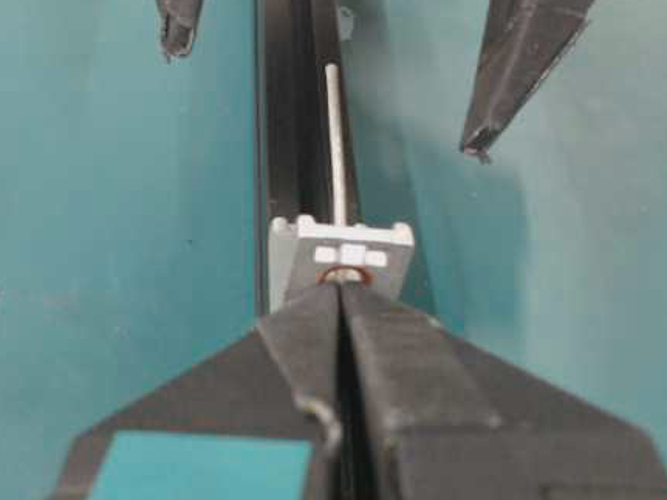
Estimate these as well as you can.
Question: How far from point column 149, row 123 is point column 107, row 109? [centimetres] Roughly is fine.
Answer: It comes to 1 centimetre.

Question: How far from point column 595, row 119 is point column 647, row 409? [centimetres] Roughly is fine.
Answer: It comes to 11 centimetres.

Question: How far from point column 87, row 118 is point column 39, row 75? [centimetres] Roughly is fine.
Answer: It comes to 2 centimetres.

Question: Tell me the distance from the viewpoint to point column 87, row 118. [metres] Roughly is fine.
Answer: It's 0.26 metres away.

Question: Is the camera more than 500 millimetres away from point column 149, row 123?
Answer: no

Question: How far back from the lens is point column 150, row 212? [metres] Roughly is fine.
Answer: Depth: 0.24 metres.

